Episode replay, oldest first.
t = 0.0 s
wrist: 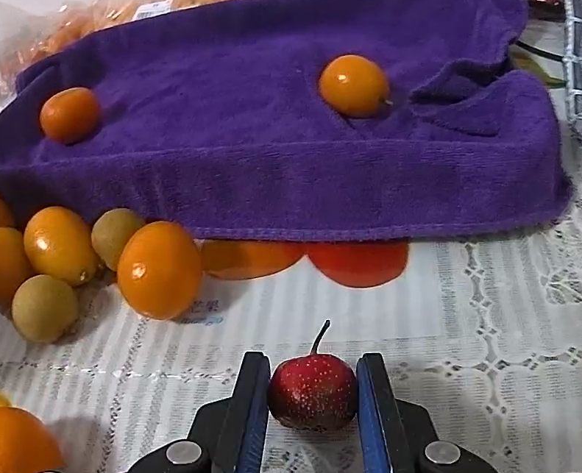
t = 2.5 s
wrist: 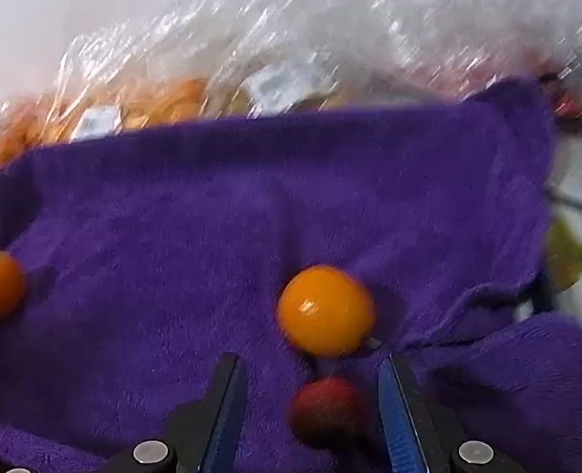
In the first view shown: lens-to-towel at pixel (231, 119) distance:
0.245 m.
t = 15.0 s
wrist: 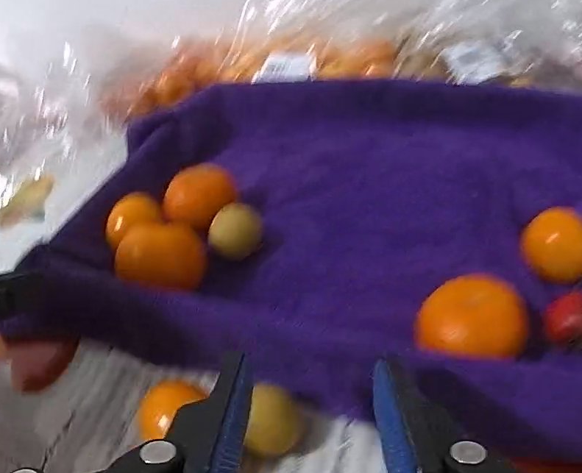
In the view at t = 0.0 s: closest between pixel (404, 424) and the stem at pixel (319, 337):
Pixel (404, 424).
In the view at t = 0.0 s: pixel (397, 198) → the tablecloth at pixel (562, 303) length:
0.068 m.
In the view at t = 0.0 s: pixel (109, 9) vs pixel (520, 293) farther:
Pixel (109, 9).
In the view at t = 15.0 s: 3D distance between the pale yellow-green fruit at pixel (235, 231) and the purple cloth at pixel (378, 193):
0.085 m.
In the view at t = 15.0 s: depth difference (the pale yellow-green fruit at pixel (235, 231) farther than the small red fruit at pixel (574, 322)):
0.085 m.
